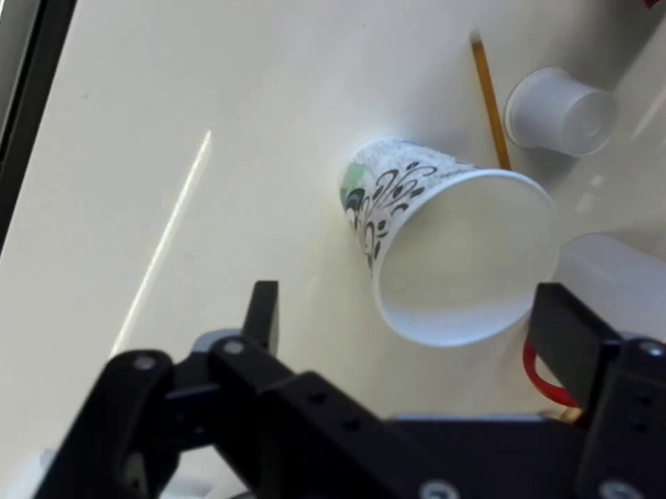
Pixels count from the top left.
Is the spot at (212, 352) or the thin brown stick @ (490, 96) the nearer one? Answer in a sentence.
Checking the spot at (212, 352) against the thin brown stick @ (490, 96), the one with less depth is the spot at (212, 352).
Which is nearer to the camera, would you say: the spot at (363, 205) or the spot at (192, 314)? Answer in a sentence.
Of the spot at (363, 205) and the spot at (192, 314), the shallower in depth is the spot at (363, 205).
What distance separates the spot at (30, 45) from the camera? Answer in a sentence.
Measured from the camera, the spot at (30, 45) is 29 centimeters away.
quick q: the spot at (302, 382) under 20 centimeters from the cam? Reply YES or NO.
YES
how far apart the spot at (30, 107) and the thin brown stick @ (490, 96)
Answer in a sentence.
The spot at (30, 107) and the thin brown stick @ (490, 96) sit about 28 centimeters from each other.
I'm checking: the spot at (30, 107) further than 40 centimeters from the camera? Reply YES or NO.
NO
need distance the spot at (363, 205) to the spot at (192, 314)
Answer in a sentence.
The 3D distance between the spot at (363, 205) and the spot at (192, 314) comes to 15 centimeters.
